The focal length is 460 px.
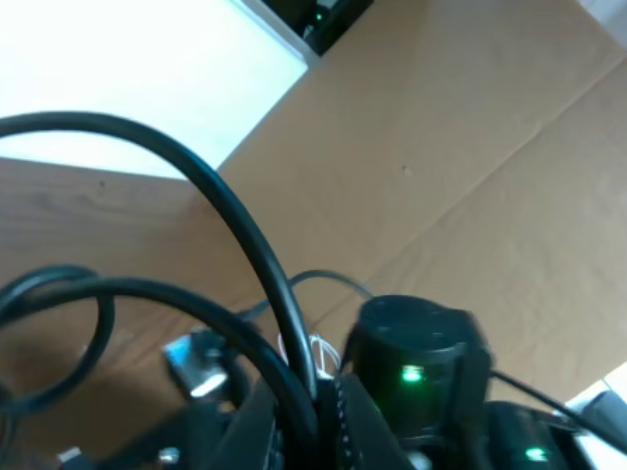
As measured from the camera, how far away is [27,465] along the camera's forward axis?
1.233 ft

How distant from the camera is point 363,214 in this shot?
0.93 metres

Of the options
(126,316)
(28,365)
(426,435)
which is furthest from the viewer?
(126,316)

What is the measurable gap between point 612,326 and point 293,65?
30.34 inches

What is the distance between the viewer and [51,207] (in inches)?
24.41

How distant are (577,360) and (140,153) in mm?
869

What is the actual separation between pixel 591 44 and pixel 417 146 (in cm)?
33.8

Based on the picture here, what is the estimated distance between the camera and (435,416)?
214mm

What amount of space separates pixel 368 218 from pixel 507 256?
0.27m

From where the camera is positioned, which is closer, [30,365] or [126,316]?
[30,365]

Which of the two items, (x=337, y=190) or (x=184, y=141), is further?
(x=337, y=190)

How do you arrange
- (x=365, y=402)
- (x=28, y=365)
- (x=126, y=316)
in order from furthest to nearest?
(x=126, y=316) > (x=28, y=365) > (x=365, y=402)

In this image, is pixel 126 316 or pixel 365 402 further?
pixel 126 316

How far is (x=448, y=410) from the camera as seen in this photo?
0.22m

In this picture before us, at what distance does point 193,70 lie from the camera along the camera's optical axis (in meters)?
0.74

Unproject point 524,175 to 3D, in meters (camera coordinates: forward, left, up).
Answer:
(0.829, -0.384, 0.109)

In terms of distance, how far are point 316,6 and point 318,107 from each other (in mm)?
218

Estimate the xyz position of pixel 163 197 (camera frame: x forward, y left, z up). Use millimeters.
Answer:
(876, 290, 71)

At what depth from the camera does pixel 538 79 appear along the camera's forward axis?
819 millimetres

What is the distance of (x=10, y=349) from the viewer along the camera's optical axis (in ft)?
1.44

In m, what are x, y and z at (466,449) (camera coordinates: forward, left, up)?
(0.223, -0.076, -0.106)

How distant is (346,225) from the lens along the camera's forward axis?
940 millimetres

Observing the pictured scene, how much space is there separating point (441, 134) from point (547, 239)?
274mm
